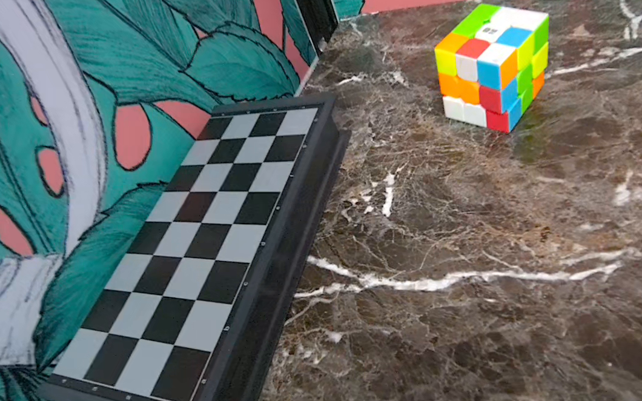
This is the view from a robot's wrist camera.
Prompt: Farther one, pixel column 229, row 299 or pixel column 591, row 371?
Response: pixel column 229, row 299

Prompt: Straight-line distance, pixel column 591, row 371 to pixel column 553, row 349?
Response: 0.7 inches

Prompt: Pixel column 328, row 202 is how far from the camera?
Response: 12.5 inches

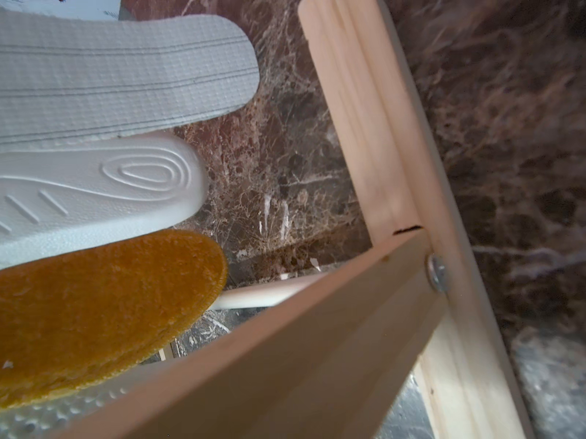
Prompt: Farther one, pixel column 256, row 181 or pixel column 530, row 129?
Response: pixel column 256, row 181

Prompt: Straight-line distance, pixel column 506, row 92 to pixel column 256, row 181?
Response: 5.0 inches

Prompt: Pixel column 256, row 57 is how far from the camera?
Response: 5.8 inches

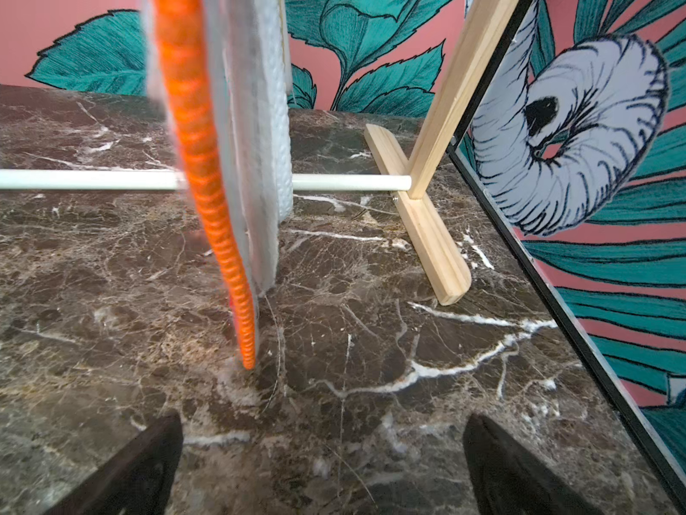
Prompt: Farther one, pixel column 552, row 98 or pixel column 1, row 258?
Response: pixel column 552, row 98

Prompt: Straight-line distance, pixel column 311, row 213 to pixel column 572, row 271?
Response: 10.6 inches

Prompt: Pixel column 572, row 271 is how far from the camera?
Response: 12.2 inches

